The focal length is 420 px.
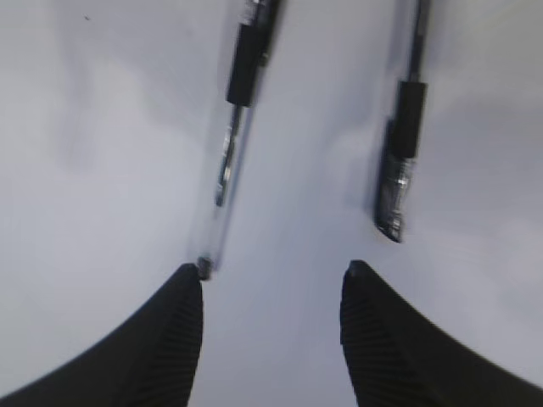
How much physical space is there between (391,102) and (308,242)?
7.1 cm

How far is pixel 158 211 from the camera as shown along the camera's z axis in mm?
191

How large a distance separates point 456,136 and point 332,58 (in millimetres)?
61

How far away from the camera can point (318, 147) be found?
17.8cm

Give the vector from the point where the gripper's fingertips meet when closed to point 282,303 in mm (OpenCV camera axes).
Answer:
(6, 31, 82)

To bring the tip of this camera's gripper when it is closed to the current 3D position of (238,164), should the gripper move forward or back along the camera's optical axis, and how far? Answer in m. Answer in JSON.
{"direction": "forward", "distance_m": 0.061}

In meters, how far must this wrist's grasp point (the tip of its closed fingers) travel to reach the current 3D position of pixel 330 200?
0.07

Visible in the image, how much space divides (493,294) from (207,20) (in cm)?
17.5

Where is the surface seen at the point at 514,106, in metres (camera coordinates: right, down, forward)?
(0.097, -0.033, 0.169)

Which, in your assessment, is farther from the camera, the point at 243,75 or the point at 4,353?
the point at 4,353

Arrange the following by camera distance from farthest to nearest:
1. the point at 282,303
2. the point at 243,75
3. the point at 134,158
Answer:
the point at 282,303 > the point at 134,158 > the point at 243,75

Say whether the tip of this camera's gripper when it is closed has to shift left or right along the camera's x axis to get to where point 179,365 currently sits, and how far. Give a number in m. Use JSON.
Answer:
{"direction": "left", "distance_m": 0.020}

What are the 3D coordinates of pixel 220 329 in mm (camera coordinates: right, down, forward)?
(-27, 71, 210)

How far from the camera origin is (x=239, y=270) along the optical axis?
199mm

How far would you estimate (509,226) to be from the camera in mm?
185

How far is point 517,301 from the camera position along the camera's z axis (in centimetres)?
19.6

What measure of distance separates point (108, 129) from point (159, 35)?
46 millimetres

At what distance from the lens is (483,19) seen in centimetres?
16.0

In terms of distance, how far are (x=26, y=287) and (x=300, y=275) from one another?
5.35 inches

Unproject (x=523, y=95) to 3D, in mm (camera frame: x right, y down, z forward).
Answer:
(100, -37, 168)

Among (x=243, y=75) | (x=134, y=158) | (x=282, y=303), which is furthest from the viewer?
(x=282, y=303)

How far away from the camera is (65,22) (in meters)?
0.17

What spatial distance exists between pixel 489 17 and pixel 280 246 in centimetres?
12.6

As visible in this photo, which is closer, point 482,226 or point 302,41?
point 302,41

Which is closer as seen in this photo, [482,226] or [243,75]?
[243,75]

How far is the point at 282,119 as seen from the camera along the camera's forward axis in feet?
0.57

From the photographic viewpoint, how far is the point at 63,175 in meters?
0.19
